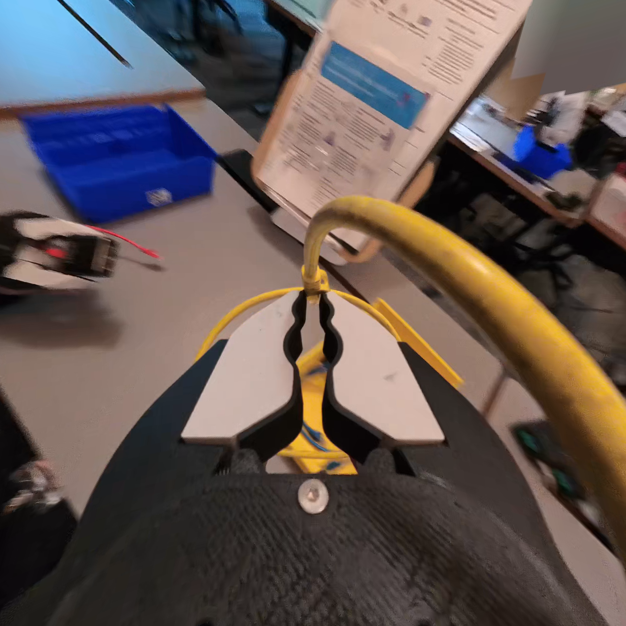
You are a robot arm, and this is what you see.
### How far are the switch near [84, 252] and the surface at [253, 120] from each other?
99.1 inches

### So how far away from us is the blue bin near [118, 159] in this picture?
25.2 inches

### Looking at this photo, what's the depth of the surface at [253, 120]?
89.8 inches

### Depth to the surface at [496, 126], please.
61.5 inches

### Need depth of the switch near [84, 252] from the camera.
13.6 inches

